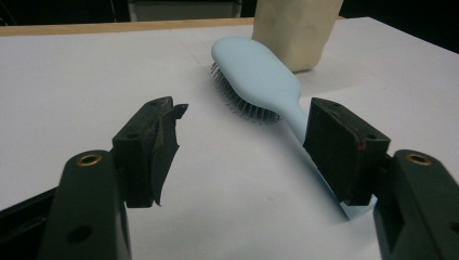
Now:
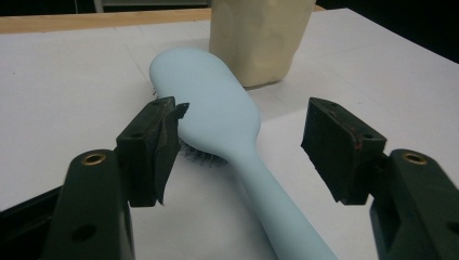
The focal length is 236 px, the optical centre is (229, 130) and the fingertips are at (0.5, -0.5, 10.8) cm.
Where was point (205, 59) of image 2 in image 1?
[253, 45]
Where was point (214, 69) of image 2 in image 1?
[262, 53]
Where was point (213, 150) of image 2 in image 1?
[268, 104]
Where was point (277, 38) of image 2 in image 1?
[311, 29]
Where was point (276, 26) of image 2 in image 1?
[311, 18]
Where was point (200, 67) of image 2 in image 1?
[251, 50]
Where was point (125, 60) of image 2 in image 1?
[182, 52]
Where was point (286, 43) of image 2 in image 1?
[318, 34]
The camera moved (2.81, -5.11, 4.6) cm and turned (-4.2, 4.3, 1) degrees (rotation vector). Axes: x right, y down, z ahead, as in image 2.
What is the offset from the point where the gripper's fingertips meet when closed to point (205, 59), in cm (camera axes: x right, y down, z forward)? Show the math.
In image 1: (253, 45)
Lens distortion: small
Without the rotation = (253, 45) rotated by (4.2, -4.3, -1) degrees = (234, 25)
Parallax in y = 25 - 59 = -34 px
Pixels from centre = 25 - 130 = -105 px
Depth = (focal length × move down - pixels from centre × move ahead) / parallax = (236 × (-5.11) - (-105) × 4.6) / (-34) = (-1205.96 - (-483)) / (-34) = -722.96 / (-34) = 21.3 cm
Right of the camera = (x - centre x) × depth / focal length = (205 - 229) × 21.3 / 236 = -2.2 cm
Down from the camera = (y - centre y) × depth / focal length = (59 - 130) × 21.3 / 236 = -6.4 cm
Offset = (right, down, depth) - fingertips = (-2.2, -6.4, 21.3) - (0.5, -0.5, 10.8) = (-2.7, -5.9, 10.5) cm
Between the fingers? no
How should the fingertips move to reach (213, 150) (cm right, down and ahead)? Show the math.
In image 1: (268, 104)
Lens distortion: small
Without the rotation = (268, 104) rotated by (4.2, -4.3, -1) degrees = (250, 86)
Parallax in y = 86 - 150 = -64 px
Pixels from centre = 86 - 130 = -44 px
Depth = (focal length × move down - pixels from centre × move ahead) / parallax = (236 × (-5.11) - (-44) × 4.6) / (-64) = (-1205.96 - (-202.4)) / (-64) = -1003.56 / (-64) = 15.7 cm
Right of the camera = (x - centre x) × depth / focal length = (213 - 229) × 15.7 / 236 = -1.1 cm
Down from the camera = (y - centre y) × depth / focal length = (150 - 130) × 15.7 / 236 = 1.3 cm
Offset = (right, down, depth) - fingertips = (-1.1, 1.3, 15.7) - (0.5, -0.5, 10.8) = (-1.6, 1.8, 4.9) cm
Between the fingers? no
